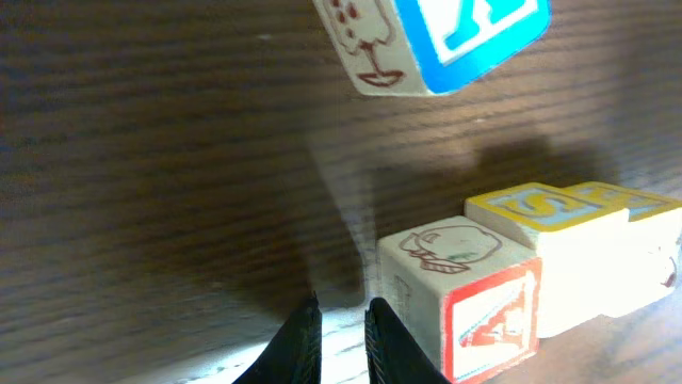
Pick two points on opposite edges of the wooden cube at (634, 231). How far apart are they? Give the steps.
Actual span ≈ 3.8 cm
Edges: (621, 187), (655, 300)
Apparent span = √((655 − 621)² + (300 − 187)²) = 118 px
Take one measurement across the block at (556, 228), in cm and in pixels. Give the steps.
Actual span ≈ 4.1 cm
Edges: (529, 183), (602, 305)
Apparent span = √((602 − 529)² + (305 − 183)²) = 142 px
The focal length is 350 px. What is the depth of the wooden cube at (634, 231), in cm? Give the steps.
Distance = focal length × actual span / apparent span = 350 × 3.8 / 118 = 11.3 cm
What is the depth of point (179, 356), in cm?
8.6
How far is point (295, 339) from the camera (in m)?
0.069
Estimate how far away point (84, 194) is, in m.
0.069
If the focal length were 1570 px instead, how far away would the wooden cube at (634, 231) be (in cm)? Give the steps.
Distance = focal length × actual span / apparent span = 1570 × 3.8 / 118 = 50.6 cm
